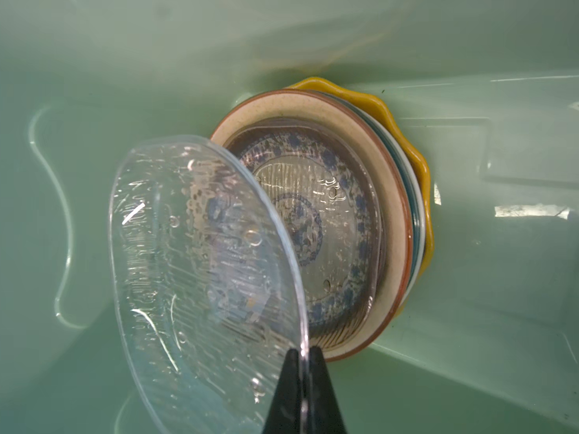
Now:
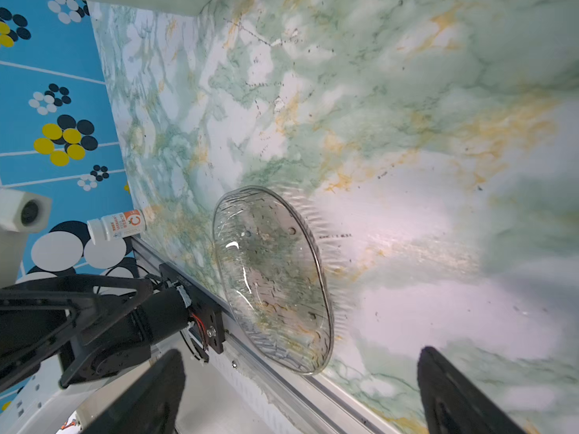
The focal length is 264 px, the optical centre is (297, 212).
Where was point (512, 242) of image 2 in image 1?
out of view
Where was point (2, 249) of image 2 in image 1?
out of view
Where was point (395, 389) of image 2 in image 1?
out of view
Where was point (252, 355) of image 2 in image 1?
out of view
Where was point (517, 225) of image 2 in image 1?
out of view
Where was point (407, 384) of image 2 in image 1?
out of view
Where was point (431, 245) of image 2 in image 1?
out of view
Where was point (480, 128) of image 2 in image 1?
out of view
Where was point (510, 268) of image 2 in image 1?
out of view
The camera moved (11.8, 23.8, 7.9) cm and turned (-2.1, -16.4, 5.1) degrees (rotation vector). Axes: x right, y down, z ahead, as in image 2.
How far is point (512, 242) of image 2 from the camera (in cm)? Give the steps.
Match in image 1: out of view, so can't triangulate
Depth by eye ≈ 10.9 cm
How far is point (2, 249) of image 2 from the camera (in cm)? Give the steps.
Match in image 1: out of view, so can't triangulate
Depth by eye ≈ 21.4 cm
